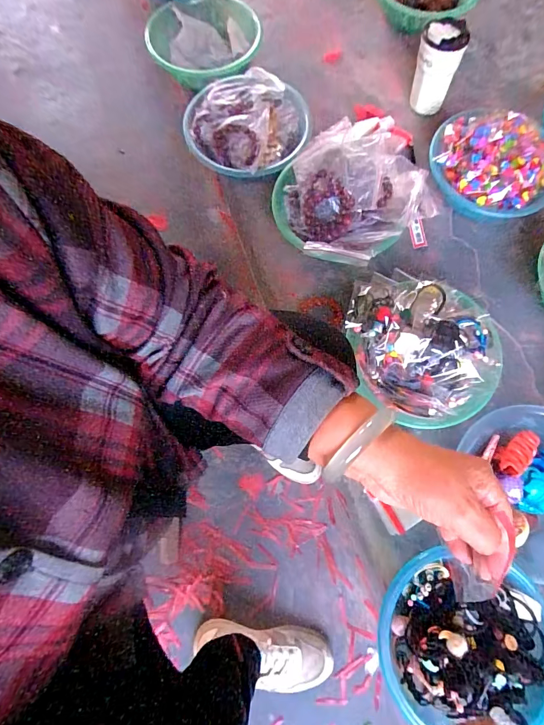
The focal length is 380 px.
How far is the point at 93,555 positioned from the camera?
0.789 feet

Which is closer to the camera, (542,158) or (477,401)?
(477,401)

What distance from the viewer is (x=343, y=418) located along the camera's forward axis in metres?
0.270

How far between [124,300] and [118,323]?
16 millimetres

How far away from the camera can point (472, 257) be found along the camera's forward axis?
72.4 cm

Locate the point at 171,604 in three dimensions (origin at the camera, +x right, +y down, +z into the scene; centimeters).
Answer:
(-18.3, 45.5, 69.9)

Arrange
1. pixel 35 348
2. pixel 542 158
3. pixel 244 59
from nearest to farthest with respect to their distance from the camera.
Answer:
pixel 35 348 → pixel 542 158 → pixel 244 59

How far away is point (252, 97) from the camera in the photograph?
774 mm

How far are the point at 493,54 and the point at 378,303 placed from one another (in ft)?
2.508

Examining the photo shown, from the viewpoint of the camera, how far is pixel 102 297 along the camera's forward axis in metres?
0.254

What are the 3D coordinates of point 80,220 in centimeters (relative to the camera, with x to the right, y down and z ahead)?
(-10.8, -8.0, 23.8)

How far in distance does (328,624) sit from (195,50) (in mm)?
1248

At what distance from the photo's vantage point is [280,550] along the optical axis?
2.366 feet

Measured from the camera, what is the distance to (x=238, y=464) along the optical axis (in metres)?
0.780

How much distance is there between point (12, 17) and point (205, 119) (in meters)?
1.239

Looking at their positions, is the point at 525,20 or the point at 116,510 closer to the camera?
the point at 116,510

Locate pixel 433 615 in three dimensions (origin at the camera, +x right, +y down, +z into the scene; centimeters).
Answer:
(22.1, 34.5, 47.1)

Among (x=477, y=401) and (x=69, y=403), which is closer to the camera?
(x=69, y=403)

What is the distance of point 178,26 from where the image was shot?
904mm

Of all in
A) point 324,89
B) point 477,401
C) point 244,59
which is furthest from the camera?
point 324,89

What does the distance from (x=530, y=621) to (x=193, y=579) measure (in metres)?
0.560

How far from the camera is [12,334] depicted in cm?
21.2

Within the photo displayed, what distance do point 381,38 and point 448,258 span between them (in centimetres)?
63.9
